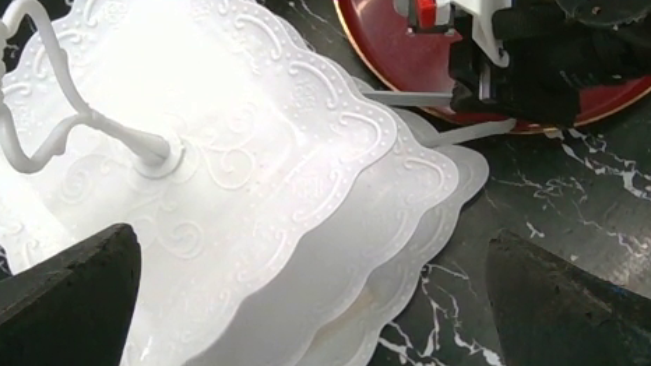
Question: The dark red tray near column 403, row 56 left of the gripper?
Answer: Nope.

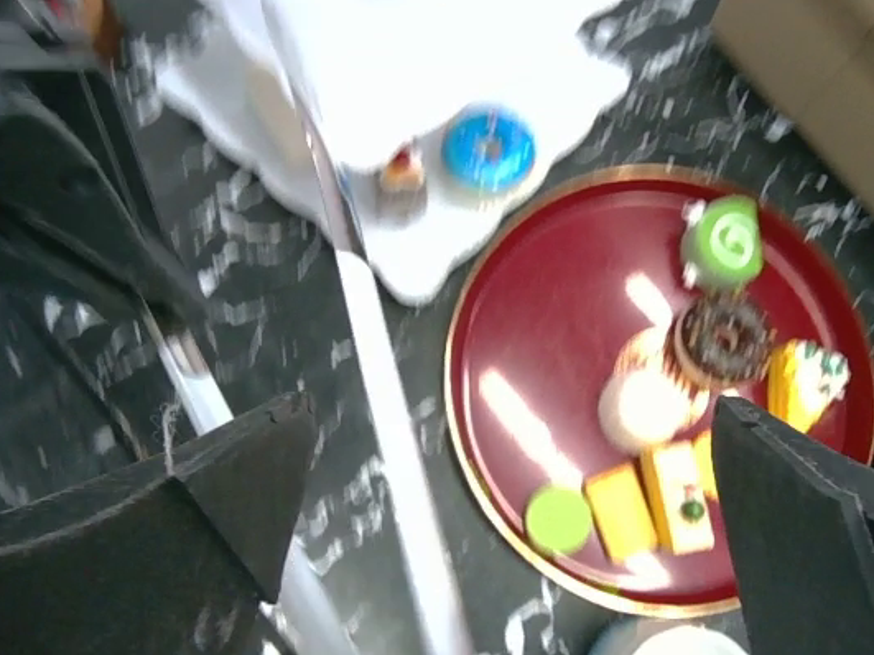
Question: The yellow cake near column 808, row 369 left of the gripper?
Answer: Nope.

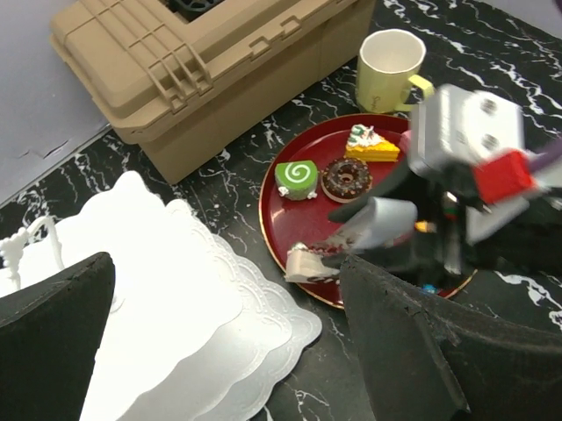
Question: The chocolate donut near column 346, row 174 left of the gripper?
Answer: Nope.

